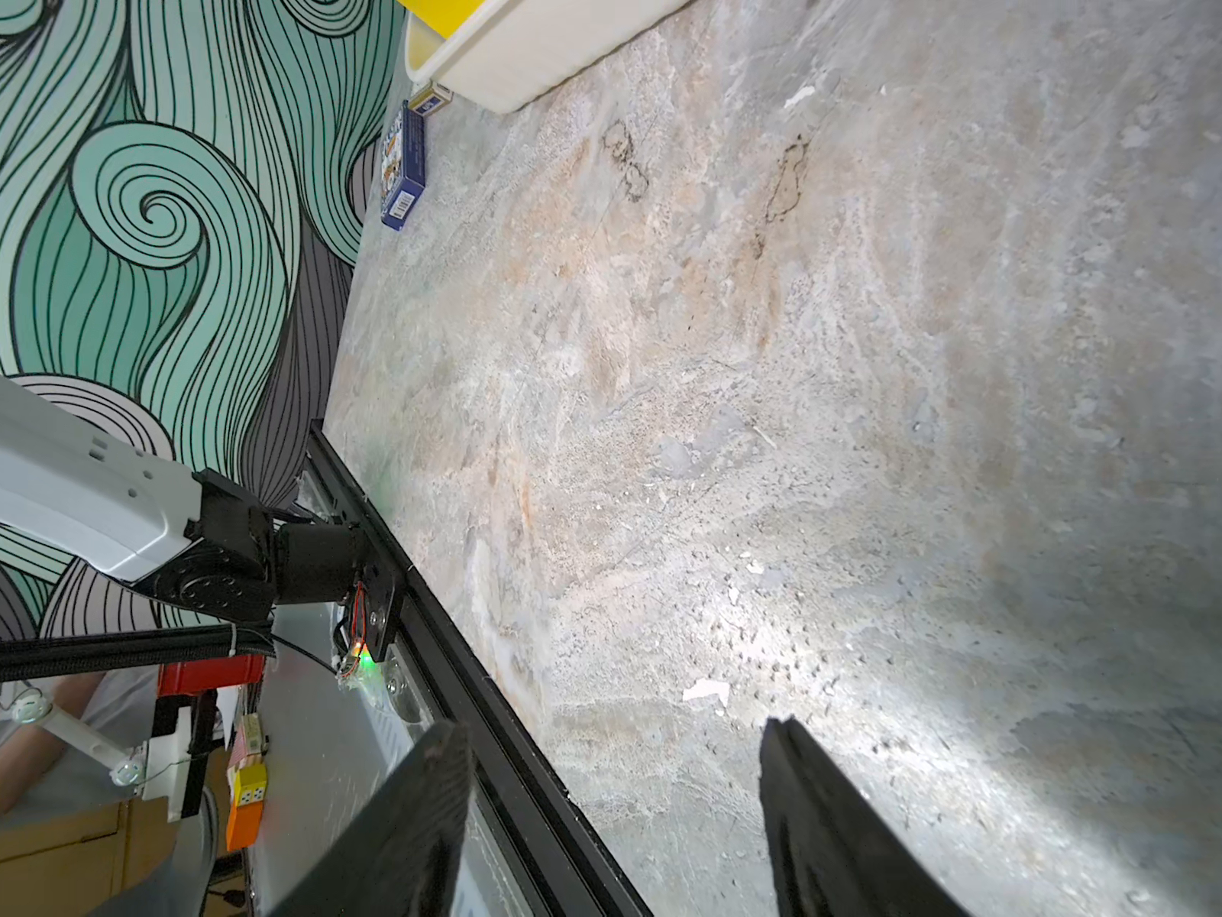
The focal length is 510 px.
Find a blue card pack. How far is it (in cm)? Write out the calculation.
Position in the image: (405, 170)
Endpoints: (401, 228), (407, 102)
Size in the image = √((407 − 401)² + (228 − 102)²) = 126 px
True size ≈ 11.0 cm
Distance = focal length × true size / size in the image = 510 × 11.0 / 126 = 44.5 cm
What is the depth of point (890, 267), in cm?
15.1
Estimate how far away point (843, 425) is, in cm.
15.7
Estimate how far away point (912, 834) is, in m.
0.134
